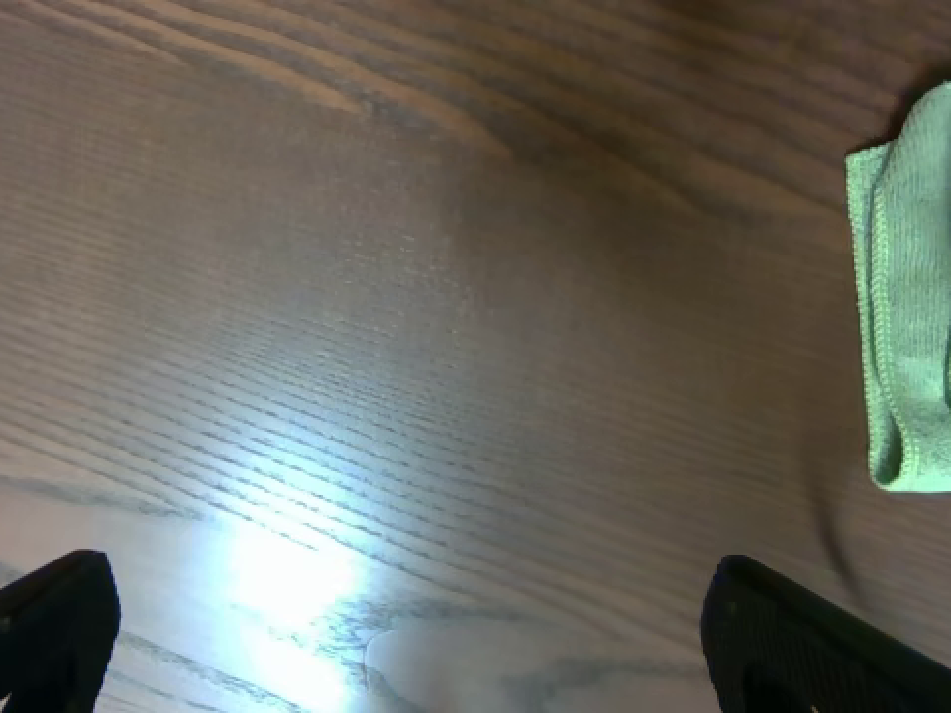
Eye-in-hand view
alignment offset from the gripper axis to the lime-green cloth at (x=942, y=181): Right 20.1 cm / up 2.7 cm
